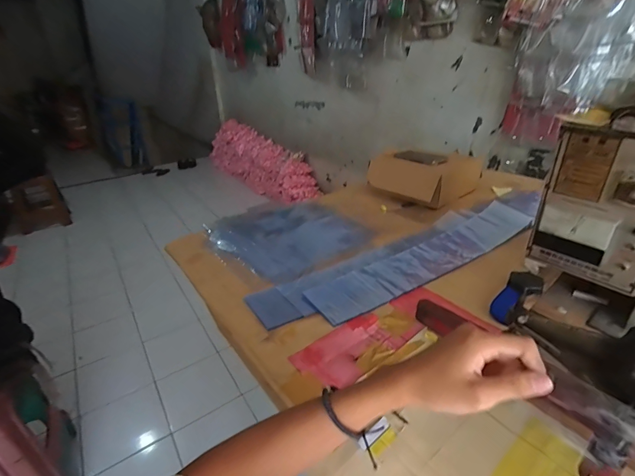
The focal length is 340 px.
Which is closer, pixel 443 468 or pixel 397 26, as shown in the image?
pixel 443 468

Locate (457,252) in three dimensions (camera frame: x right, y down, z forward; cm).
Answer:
(31.2, 3.3, 75.8)

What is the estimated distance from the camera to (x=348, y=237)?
84.5 cm

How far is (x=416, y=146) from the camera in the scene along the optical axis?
2168 millimetres

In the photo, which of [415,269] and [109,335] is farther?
[109,335]

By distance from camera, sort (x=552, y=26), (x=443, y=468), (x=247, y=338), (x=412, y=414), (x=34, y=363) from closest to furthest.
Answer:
1. (x=443, y=468)
2. (x=412, y=414)
3. (x=247, y=338)
4. (x=34, y=363)
5. (x=552, y=26)

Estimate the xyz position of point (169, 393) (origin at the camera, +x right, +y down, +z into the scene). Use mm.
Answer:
(-648, 682, 1474)

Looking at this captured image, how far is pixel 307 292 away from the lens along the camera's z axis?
625 mm

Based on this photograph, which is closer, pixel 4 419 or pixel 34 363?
pixel 4 419

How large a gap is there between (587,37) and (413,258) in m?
1.190

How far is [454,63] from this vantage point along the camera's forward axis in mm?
1743

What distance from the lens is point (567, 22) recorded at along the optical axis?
4.025 ft

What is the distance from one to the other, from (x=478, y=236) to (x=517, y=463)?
0.535m

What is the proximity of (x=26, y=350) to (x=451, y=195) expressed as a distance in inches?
53.12

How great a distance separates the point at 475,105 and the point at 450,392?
1783 millimetres

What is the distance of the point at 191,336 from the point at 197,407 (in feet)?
1.258

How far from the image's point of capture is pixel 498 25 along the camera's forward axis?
1.480 metres

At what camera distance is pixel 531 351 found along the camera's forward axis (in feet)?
0.965

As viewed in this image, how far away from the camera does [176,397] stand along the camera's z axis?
4.820 ft

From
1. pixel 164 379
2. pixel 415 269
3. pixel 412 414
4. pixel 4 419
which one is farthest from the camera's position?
pixel 164 379

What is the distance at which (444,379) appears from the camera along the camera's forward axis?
0.987ft

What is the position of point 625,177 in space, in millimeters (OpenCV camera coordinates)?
(417, -82, 464)

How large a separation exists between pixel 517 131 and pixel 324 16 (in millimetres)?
1442
